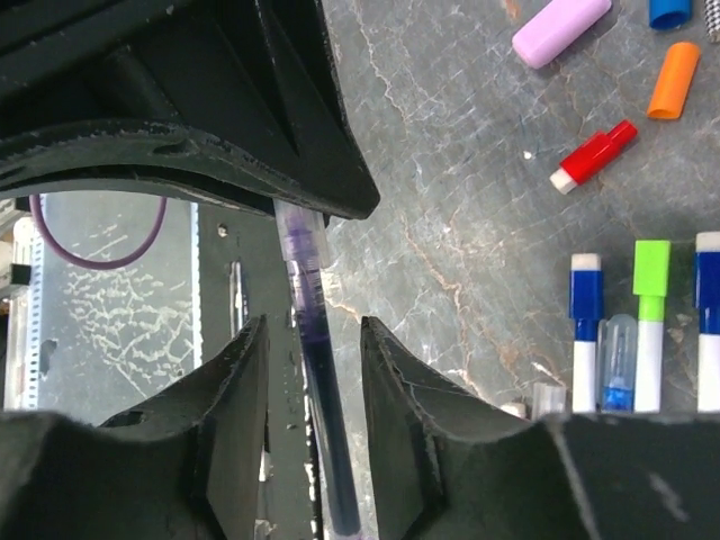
left or right of the jaws: the purple pen located at (549, 36)
Answer in JSON.
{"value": "right"}
How far must I translate sideways so my jaws align with the blue-capped pen located at (714, 263) in cm? Answer in JSON. Count right as positive.
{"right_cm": 16.0}
The purple pen located at (549, 36): still ahead of the fingertips after they advance 12 cm in the direction they face? Answer in JSON.
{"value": true}
How far from the camera would you say the blue-capped pen located at (714, 263) is in cm? Answer in JSON.
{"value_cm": 19.4}
